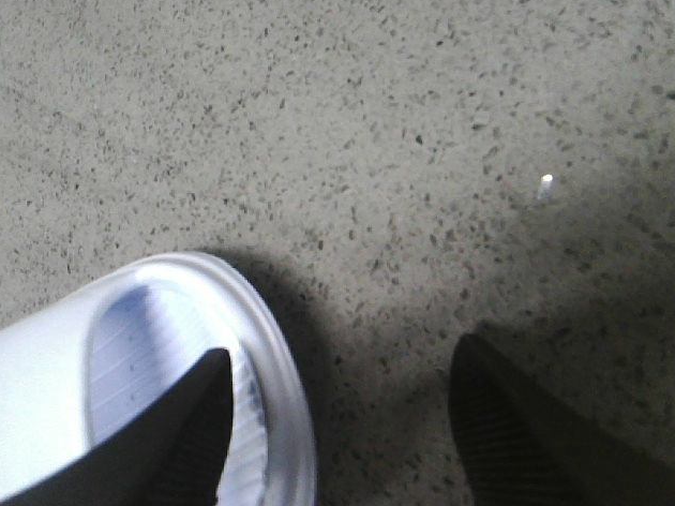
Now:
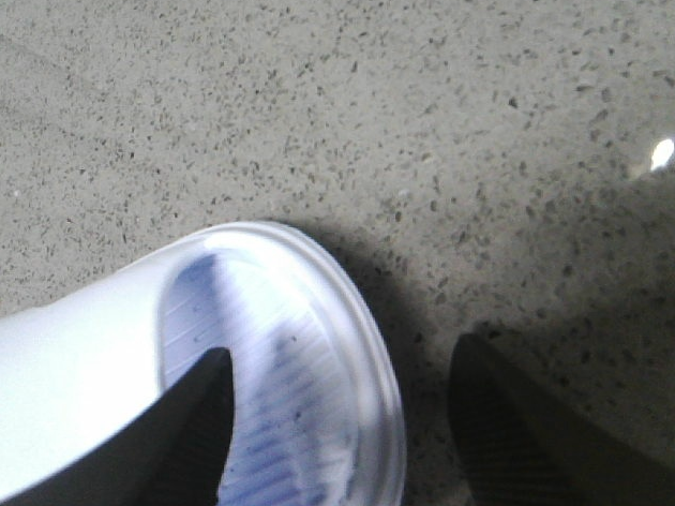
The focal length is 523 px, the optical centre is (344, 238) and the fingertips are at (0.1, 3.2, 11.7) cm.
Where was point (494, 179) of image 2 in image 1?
[403, 210]
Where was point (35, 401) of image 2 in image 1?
out of view
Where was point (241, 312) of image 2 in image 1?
[173, 340]
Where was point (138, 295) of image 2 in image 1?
[70, 328]
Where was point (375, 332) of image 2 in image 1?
[287, 358]
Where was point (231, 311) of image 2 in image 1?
[164, 339]
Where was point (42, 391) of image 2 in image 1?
out of view
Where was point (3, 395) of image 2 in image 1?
out of view
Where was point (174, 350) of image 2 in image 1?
[111, 378]
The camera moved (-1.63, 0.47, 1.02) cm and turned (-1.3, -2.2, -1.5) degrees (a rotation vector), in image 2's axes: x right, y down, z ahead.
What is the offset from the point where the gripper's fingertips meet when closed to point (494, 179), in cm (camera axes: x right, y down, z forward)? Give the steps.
Match in image 1: (403, 210)
Lens distortion: small
With the camera's turn undone = (403, 210) rotated by (1.3, 2.2, 1.5) degrees = (424, 200)
Shift in x = 424 - 494 = -70 px
Pixels from centre = 424 - 344 = 80 px
Depth = (focal length · move right - pixels from centre · move ahead) / shift = (523 · (-1.63) - 80 · 1.02) / (-70) = (-852.49 - 81.6) / (-70) = -934.09 / (-70) = 13.3 cm
Right of the camera = (x - centre x) · depth / focal length = (494 - 344) · 13.3 / 523 = 3.8 cm
Down from the camera = (y - centre y) · depth / focal length = (179 - 238) · 13.3 / 523 = -1.5 cm
Offset = (right, down, depth) - fingertips = (3.8, -1.5, 13.3) - (0.1, 3.2, 11.7) = (3.7, -4.7, 1.6) cm
Between the fingers? no
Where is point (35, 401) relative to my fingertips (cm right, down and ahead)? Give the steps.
Match in image 1: out of view, so can't triangulate
Estimated depth ≈ 13.3 cm
Right of the camera = (x - centre x) · depth / focal length = (35 - 344) · 13.3 / 523 = -7.9 cm
Down from the camera = (y - centre y) · depth / focal length = (401 - 238) · 13.3 / 523 = 4.1 cm
Offset = (right, down, depth) - fingertips = (-7.9, 4.1, 13.3) - (0.1, 3.2, 11.7) = (-8.0, 0.9, 1.6) cm
Between the fingers? no
